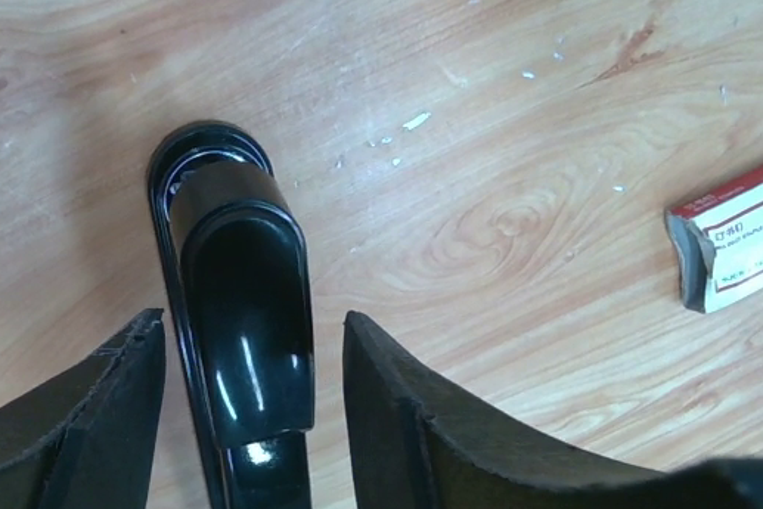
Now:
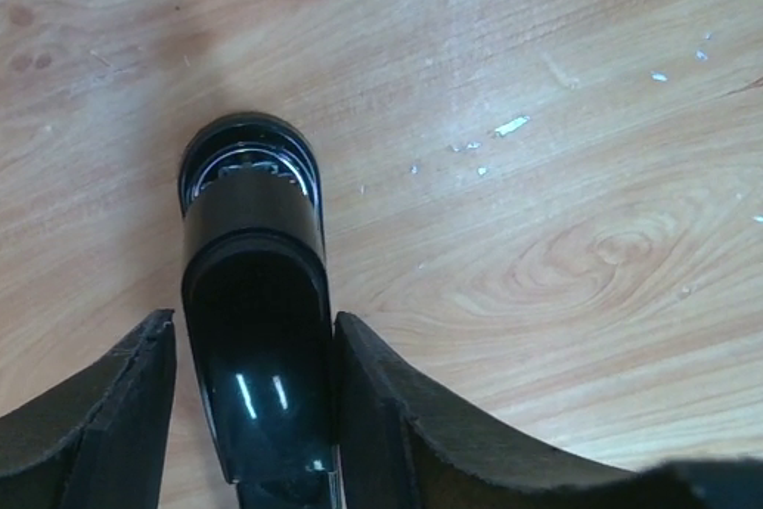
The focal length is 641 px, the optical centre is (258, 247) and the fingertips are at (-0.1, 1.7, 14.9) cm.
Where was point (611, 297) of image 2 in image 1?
[512, 265]
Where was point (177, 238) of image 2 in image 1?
[133, 242]
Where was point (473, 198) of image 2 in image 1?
[390, 186]
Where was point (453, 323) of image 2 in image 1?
[384, 301]
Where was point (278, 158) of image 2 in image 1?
[236, 158]
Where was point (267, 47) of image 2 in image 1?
[205, 63]
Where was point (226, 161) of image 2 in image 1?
[187, 165]
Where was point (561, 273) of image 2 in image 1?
[470, 247]
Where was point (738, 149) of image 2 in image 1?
[595, 131]
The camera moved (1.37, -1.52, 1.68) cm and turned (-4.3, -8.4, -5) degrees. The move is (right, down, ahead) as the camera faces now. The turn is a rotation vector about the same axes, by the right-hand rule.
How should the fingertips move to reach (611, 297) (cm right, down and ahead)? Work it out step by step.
Same point in image 1: (512, 265)
Lens distortion: small
Without the rotation = (512, 265) rotated by (4.3, 8.4, 5) degrees = (627, 244)
Parallax in y = 244 - 297 = -53 px
Pixels from centre = 244 - 247 = -3 px
Depth = (focal length * move down - pixels from centre * move ahead) / parallax = (641 * (-1.52) - (-3) * 1.68) / (-53) = (-974.32 - (-5.04)) / (-53) = -969.28 / (-53) = 18.3 cm
Right of the camera = (x - centre x) * depth / focal length = (611 - 258) * 18.3 / 641 = 10.1 cm
Down from the camera = (y - centre y) * depth / focal length = (297 - 247) * 18.3 / 641 = 1.4 cm
Offset = (right, down, depth) - fingertips = (10.1, 1.4, 18.3) - (-0.1, 1.7, 14.9) = (10.2, -0.3, 3.4) cm
Is that point where the fingertips would close? no
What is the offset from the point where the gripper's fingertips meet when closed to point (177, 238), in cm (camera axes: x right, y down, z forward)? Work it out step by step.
Same point in image 1: (133, 242)
Lens distortion: small
Without the rotation = (133, 242) rotated by (4.3, 8.4, 5) degrees = (231, 188)
Parallax in x = 231 - 177 = 54 px
Pixels from centre = 231 - 258 = -27 px
Depth = (focal length * move right - pixels from centre * move ahead) / parallax = (641 * 1.37 - (-27) * 1.68) / 54 = (878.17 - (-45.36)) / 54 = 923.53 / 54 = 17.1 cm
Right of the camera = (x - centre x) * depth / focal length = (177 - 258) * 17.1 / 641 = -2.2 cm
Down from the camera = (y - centre y) * depth / focal length = (238 - 247) * 17.1 / 641 = -0.2 cm
Offset = (right, down, depth) - fingertips = (-2.2, -0.2, 17.1) - (-0.1, 1.7, 14.9) = (-2.1, -1.9, 2.2) cm
Is that point where the fingertips would close? no
